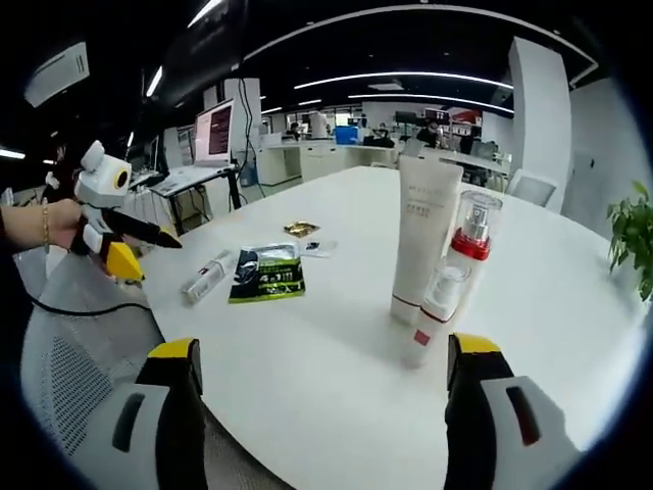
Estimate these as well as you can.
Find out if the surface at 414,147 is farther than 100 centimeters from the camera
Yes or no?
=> yes
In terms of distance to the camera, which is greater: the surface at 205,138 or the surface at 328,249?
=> That would be the surface at 205,138.
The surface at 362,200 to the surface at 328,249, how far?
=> I'd say 30.2 centimeters.
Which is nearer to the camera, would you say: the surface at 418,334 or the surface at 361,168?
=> The surface at 418,334, by the look of it.
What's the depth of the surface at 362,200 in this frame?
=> About 64.7 centimeters.
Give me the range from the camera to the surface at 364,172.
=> It's 103.3 centimeters away.
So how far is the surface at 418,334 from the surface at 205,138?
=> approx 92.5 centimeters
